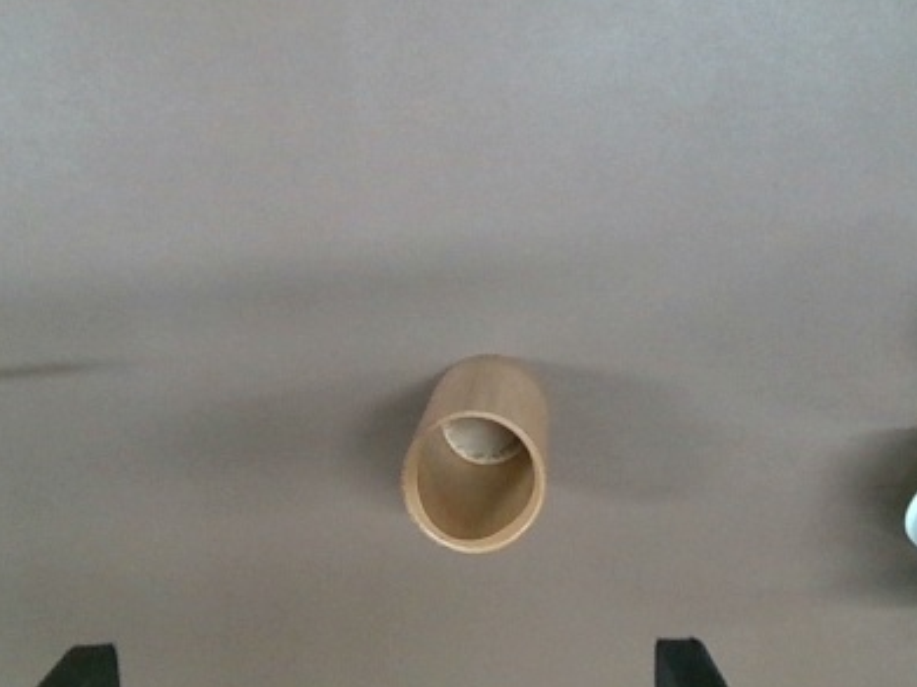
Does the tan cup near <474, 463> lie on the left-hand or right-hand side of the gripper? right
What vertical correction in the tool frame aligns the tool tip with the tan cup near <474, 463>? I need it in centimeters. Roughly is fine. down: 8 centimeters
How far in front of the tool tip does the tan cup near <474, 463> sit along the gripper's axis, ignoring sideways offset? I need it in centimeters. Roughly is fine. approx. 42 centimeters
